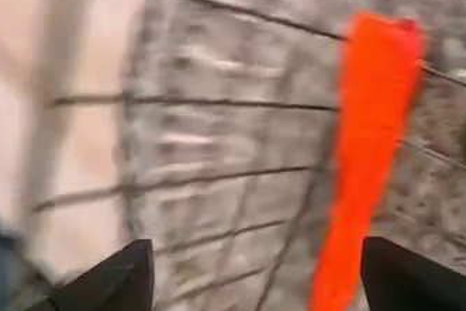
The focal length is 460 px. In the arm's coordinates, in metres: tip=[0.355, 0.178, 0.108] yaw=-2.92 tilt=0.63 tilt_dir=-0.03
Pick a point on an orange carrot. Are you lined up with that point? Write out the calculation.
Orange carrot: at (361, 170)
Where the gripper would land if lowered vertically: (386, 180)
Error right in the picture: about -0.008 m
Error up in the picture: about 0.004 m
Picture right, in the arm's axes = (cos(yaw), sin(yaw)) = (cos(-2.92), sin(-2.92)) = (-0.976, -0.220)
Picture up, in the arm's axes = (-sin(yaw), cos(yaw)) = (0.220, -0.976)
Move = error right * picture right + error up * picture up = -0.008 * (-0.976, -0.220) + 0.004 * (0.220, -0.976) = (0.009, -0.002) m
New position = tip + move = (0.355, 0.178) + (0.009, -0.002) = (0.364, 0.176) m
Length of the move = sqrt(0.009^2 + (-0.002)^2) = 0.009 m
Lined up (within 0.02 m)? 0.009 < 0.02, so yes
